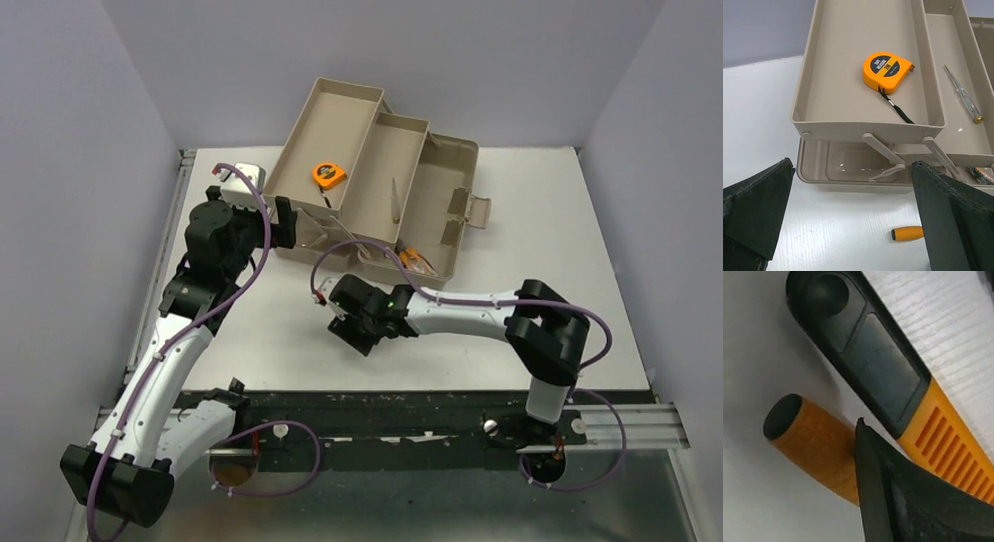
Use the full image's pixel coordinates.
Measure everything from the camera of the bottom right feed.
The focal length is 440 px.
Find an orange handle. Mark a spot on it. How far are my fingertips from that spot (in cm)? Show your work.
Where the fingertips would meet: pixel (780, 435), depth ≈ 14.9 cm
Orange handle: pixel (818, 449), depth ≈ 15.5 cm
Forward = object depth − fingertip depth = 15.5 − 14.9 = 0.6 cm
Right of the fingertips ≈ 1.3 cm
Down from the fingertips ≈ 0.6 cm
Distance = √(forward² + right² + down²) = √(0.6² + 1.3² + 0.6²) = 1.6 cm
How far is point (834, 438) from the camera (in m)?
0.16
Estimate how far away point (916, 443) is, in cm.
15.6
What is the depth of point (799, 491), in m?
0.18
